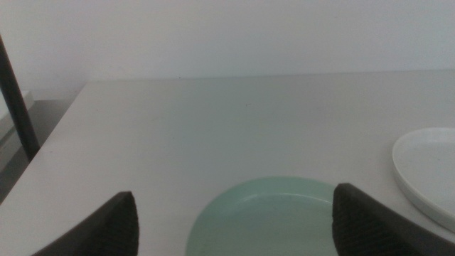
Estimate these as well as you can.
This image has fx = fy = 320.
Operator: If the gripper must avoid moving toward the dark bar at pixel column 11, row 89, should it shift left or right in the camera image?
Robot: Right
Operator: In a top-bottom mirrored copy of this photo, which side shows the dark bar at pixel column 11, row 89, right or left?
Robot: Left
